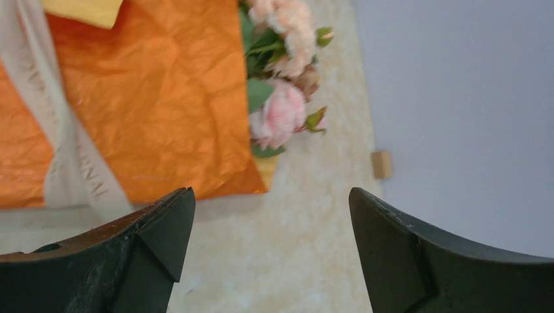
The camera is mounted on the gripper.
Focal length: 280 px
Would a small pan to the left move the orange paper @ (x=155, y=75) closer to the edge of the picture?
No.
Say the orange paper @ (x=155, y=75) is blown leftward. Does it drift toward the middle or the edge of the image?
The edge.
